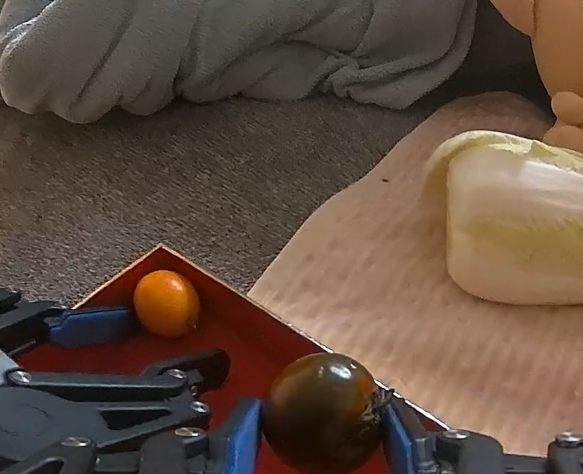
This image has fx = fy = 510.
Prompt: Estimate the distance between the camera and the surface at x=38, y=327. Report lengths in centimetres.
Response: 20.5cm.

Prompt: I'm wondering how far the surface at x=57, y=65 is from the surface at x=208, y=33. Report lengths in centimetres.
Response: 12.5cm.

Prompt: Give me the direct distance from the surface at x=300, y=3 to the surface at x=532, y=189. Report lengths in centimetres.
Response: 27.2cm.

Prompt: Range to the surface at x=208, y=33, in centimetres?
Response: 39.7cm.

